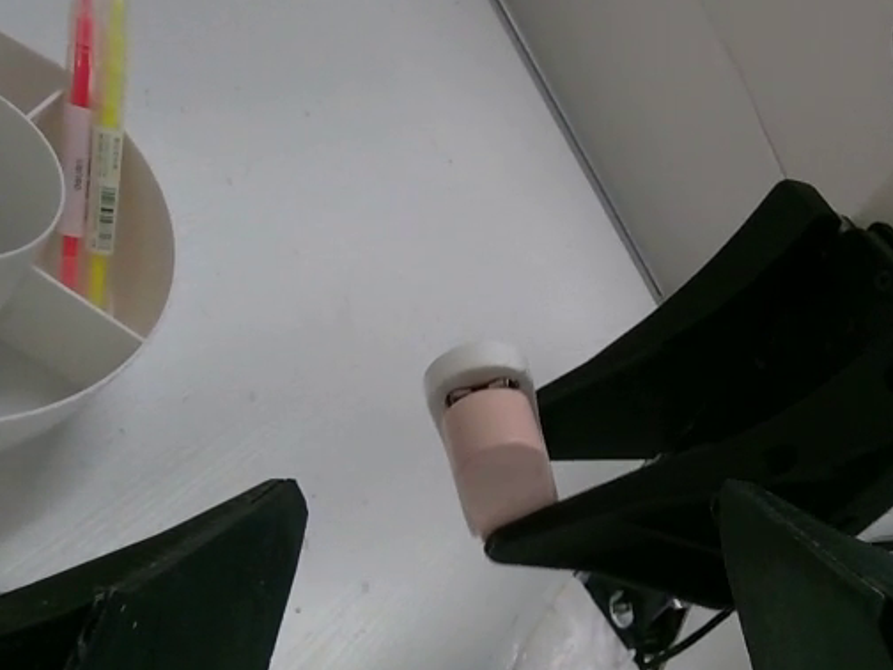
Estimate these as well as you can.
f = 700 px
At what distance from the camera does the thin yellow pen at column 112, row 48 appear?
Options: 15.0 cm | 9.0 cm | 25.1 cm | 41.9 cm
25.1 cm

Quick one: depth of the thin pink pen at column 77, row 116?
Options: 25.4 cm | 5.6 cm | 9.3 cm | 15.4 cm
25.4 cm

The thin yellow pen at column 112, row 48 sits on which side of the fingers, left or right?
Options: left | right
left

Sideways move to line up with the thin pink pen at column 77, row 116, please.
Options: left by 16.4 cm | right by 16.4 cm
left by 16.4 cm

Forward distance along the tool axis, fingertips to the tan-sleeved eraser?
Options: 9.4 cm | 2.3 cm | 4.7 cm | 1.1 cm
2.3 cm

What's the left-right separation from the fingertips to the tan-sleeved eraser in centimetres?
Left by 0.5 cm.

